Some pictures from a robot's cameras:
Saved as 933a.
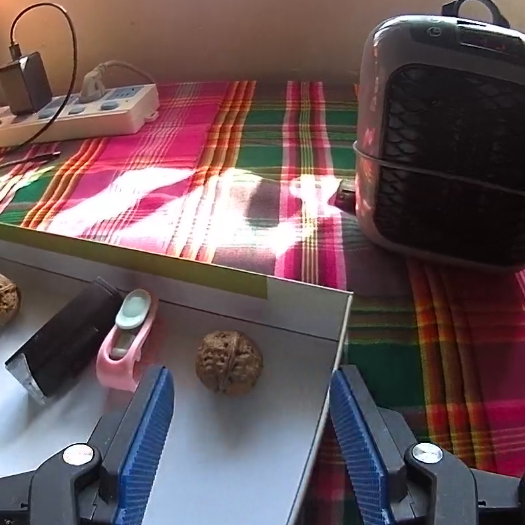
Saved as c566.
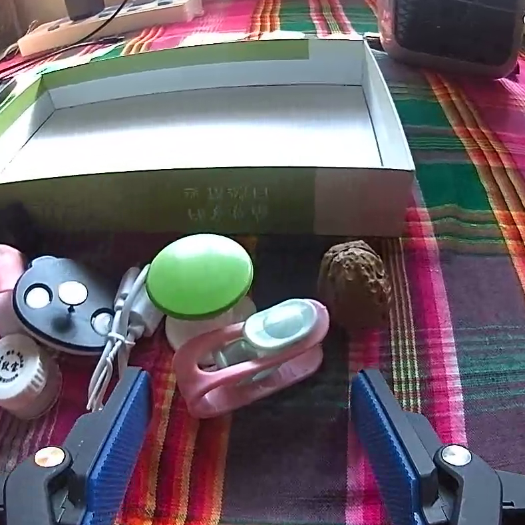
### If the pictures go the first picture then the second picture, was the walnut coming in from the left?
Yes.

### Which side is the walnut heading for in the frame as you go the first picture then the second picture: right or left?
Right.

